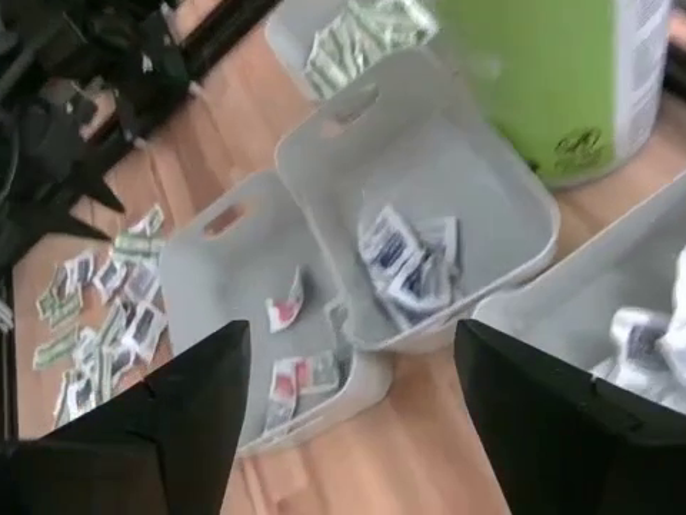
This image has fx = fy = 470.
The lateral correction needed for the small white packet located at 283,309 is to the left.
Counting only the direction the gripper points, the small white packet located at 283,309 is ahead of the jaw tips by 26.7 cm.
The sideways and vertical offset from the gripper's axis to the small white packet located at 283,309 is 3.9 cm left and 13.1 cm down.
